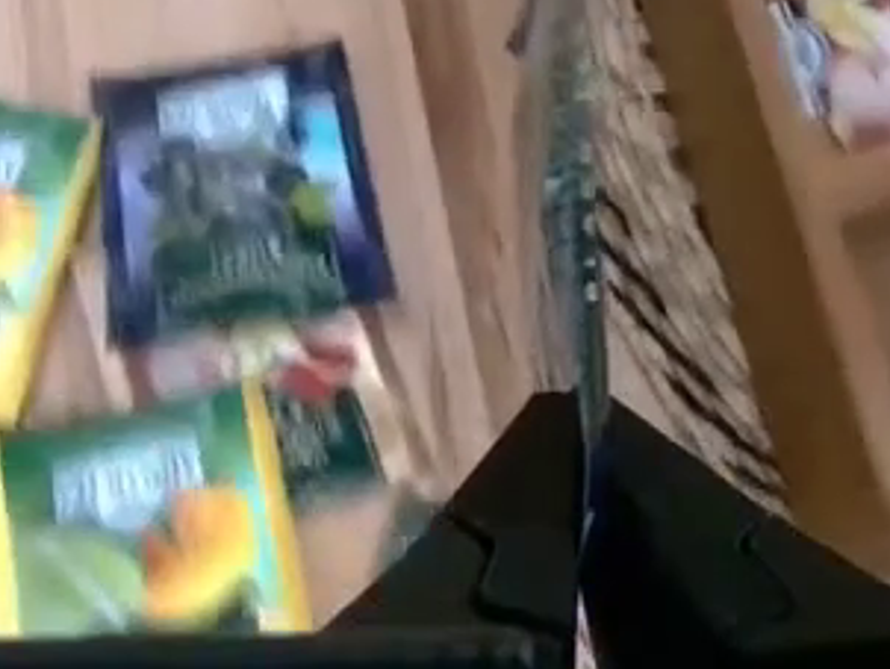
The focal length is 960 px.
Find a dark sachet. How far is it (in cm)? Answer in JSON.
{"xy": [246, 240], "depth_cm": 22.4}
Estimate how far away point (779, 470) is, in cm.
23.0
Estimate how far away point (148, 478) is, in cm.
20.9
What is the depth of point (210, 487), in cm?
21.0
